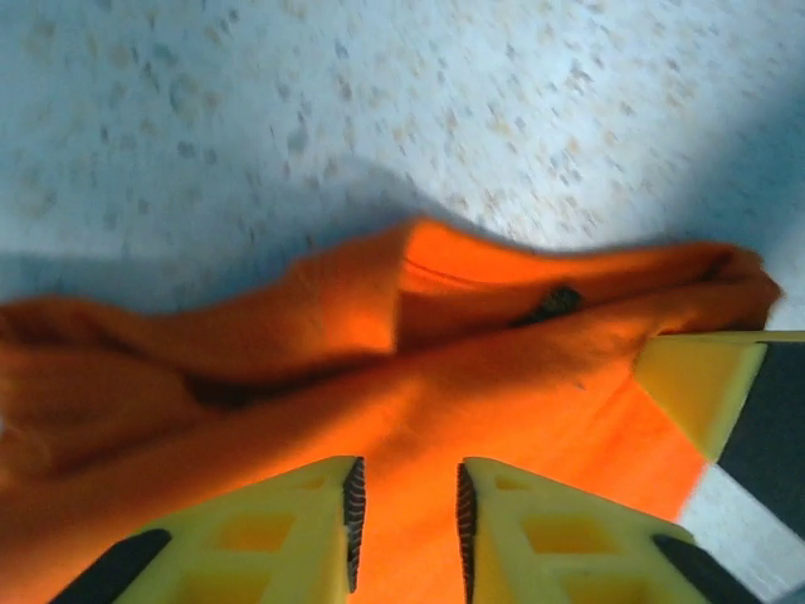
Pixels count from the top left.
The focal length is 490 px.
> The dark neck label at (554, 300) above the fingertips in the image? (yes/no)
Yes.
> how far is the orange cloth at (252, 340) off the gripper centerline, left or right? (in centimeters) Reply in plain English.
Laterally, the orange cloth at (252, 340) lies away from the gripper tips by 3.4 cm to the left.
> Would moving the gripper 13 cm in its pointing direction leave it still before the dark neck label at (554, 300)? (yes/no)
No
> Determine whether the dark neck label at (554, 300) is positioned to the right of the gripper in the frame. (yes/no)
Yes
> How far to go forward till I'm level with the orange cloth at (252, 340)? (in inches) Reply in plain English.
Measured along the approach axis, the fingertips are short of the orange cloth at (252, 340) by 0.8 in.
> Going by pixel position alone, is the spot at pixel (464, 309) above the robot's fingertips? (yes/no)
Yes.
